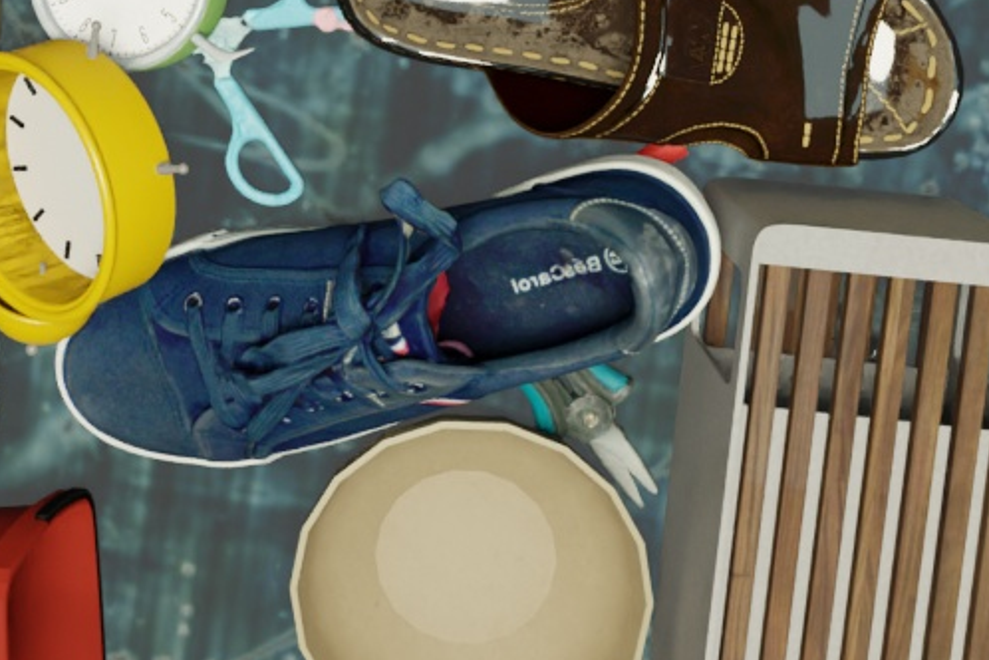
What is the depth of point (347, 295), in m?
0.674
